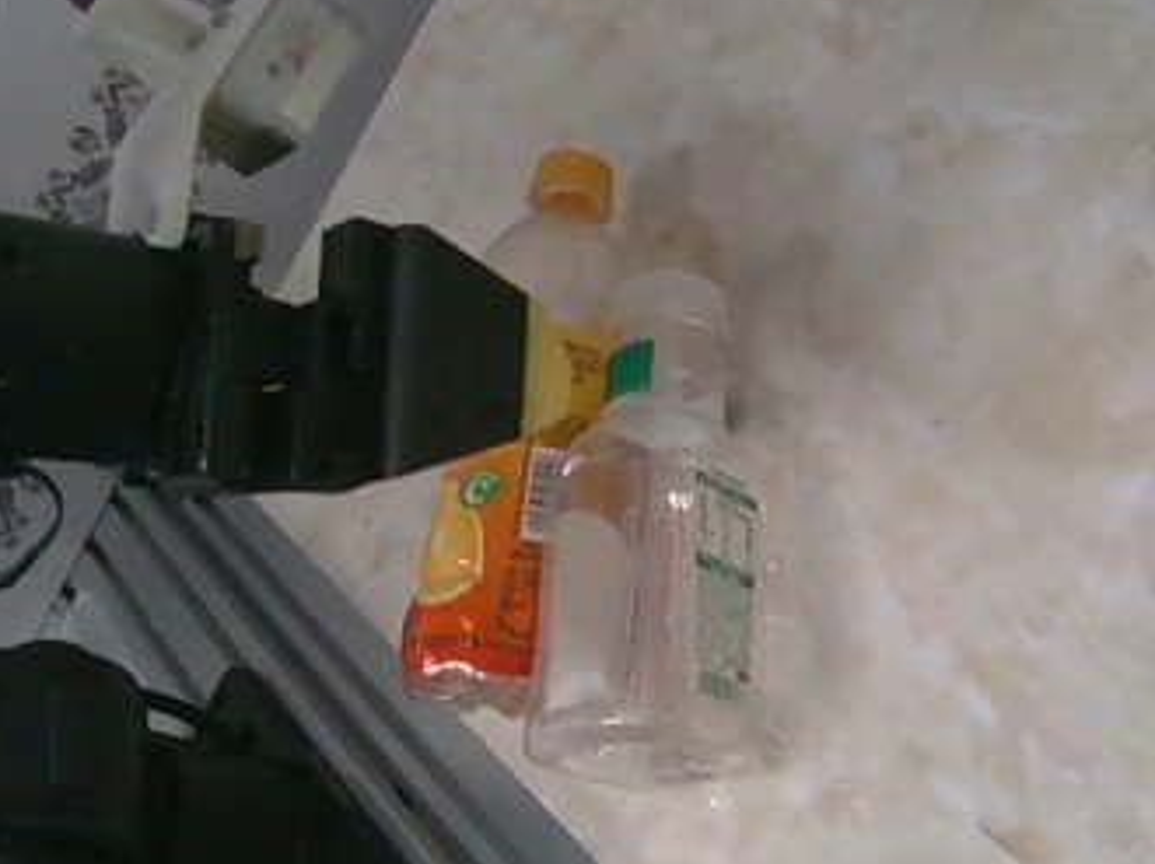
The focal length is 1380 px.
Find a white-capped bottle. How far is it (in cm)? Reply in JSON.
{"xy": [663, 641], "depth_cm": 38.7}
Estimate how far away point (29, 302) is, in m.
0.283
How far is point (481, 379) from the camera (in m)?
0.328
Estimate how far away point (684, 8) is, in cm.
56.4
